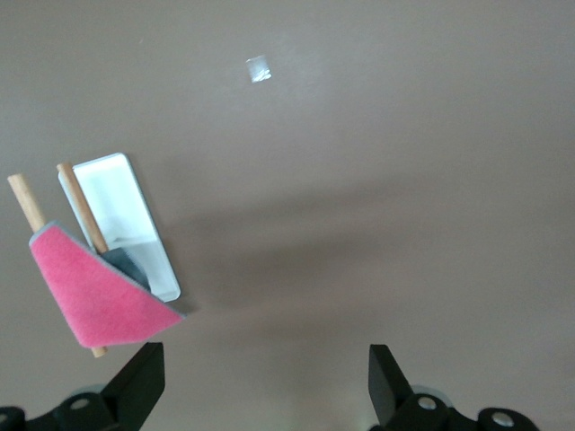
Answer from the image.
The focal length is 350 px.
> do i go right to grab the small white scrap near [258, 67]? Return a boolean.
false
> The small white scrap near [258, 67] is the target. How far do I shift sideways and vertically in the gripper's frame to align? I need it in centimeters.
left 3.4 cm / up 24.1 cm
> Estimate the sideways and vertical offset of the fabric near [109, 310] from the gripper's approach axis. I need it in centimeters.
left 22.3 cm / down 7.9 cm
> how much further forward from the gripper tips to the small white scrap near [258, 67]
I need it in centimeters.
around 33.2 cm
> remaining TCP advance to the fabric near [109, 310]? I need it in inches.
around 10.8 in
